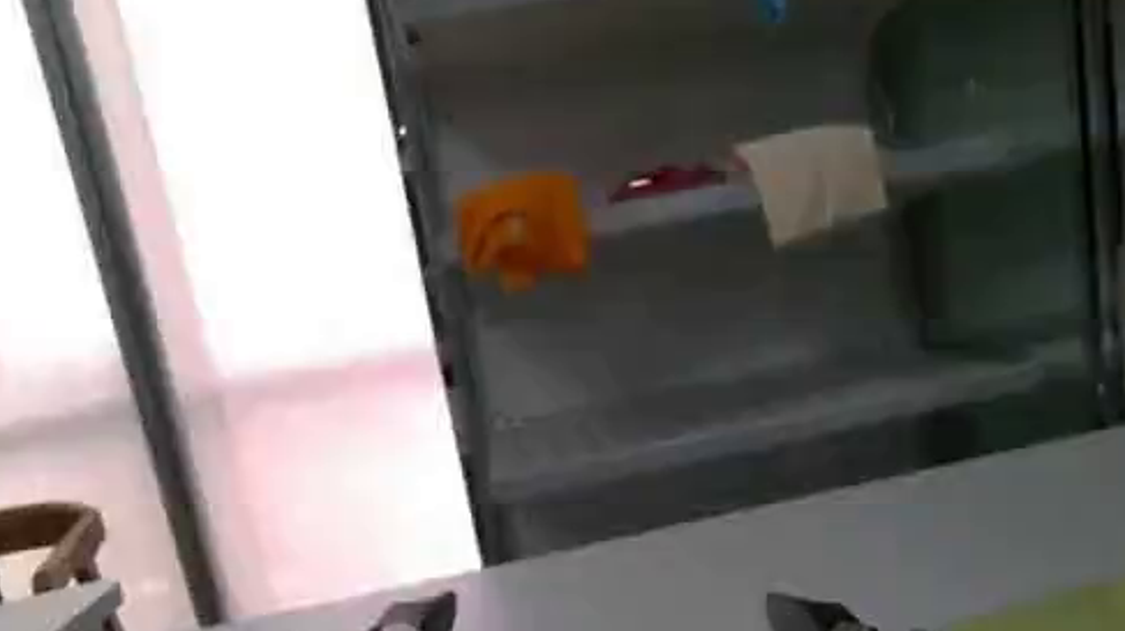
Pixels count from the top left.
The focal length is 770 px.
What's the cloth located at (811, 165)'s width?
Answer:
196 mm
